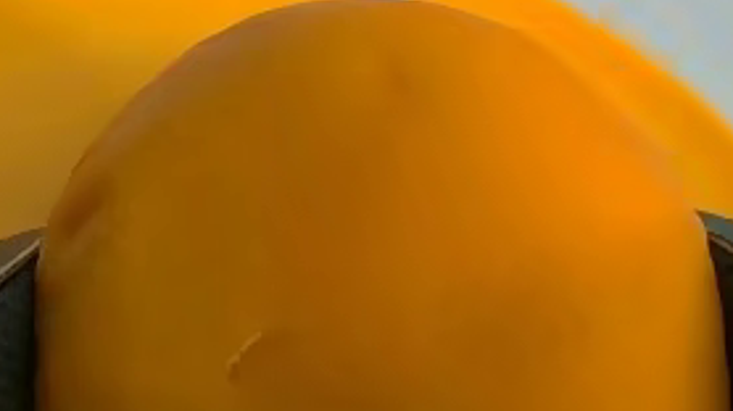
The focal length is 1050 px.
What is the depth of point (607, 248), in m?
0.08
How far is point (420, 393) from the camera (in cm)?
7.1
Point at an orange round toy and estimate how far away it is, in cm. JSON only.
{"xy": [383, 356], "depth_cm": 7.2}
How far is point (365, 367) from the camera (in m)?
0.07
